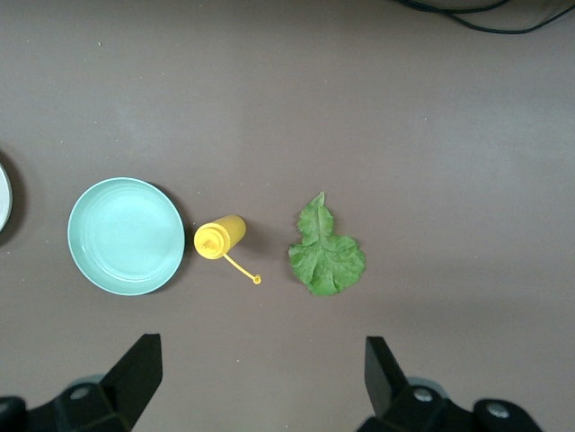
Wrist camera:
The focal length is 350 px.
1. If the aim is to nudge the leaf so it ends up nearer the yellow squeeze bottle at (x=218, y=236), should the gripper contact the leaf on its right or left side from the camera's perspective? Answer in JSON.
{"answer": "right"}
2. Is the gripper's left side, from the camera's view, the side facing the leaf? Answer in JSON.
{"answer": "no"}
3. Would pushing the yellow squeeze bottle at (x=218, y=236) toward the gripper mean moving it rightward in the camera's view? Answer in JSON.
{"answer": "yes"}
